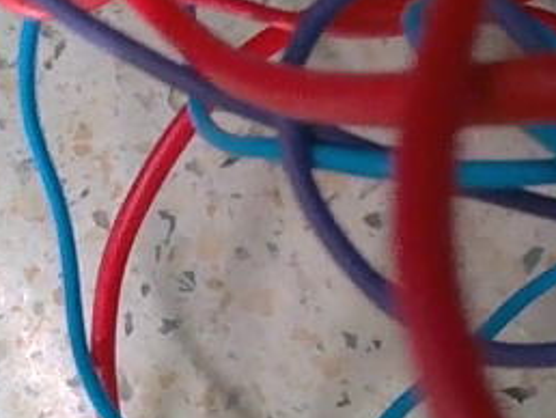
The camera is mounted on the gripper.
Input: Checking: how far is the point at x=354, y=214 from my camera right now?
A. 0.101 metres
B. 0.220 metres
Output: A
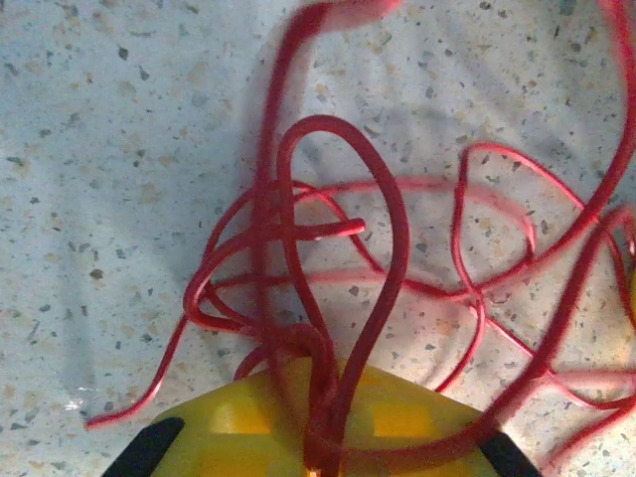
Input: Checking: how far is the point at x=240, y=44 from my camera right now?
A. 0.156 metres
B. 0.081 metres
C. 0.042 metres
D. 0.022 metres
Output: B
